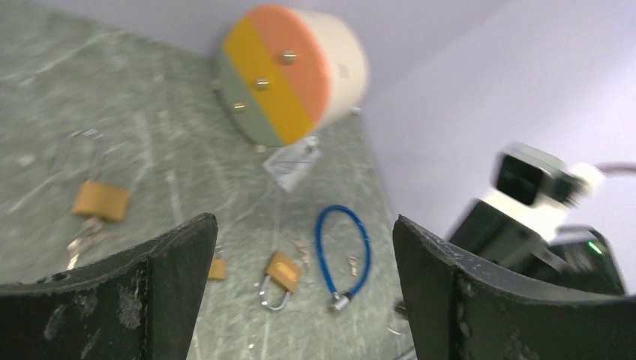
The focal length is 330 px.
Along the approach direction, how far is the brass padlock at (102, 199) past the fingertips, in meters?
0.169 m
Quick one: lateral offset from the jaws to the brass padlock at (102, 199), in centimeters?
Left: 28.2 cm
